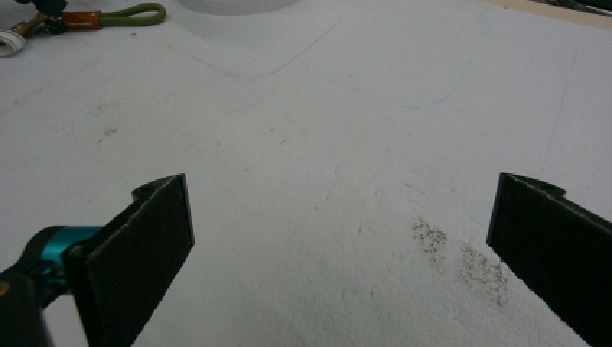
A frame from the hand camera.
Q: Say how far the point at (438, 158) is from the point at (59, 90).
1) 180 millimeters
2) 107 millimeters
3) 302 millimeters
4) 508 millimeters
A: 3
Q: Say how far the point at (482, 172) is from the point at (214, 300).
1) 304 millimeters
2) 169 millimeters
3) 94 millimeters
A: 2
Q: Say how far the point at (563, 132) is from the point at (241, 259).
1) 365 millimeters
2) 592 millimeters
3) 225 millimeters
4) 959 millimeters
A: 3
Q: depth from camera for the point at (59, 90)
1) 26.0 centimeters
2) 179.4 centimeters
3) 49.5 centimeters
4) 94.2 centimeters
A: 1
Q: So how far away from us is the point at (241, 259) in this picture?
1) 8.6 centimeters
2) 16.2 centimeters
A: 2
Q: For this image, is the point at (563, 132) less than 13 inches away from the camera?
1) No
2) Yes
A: 2
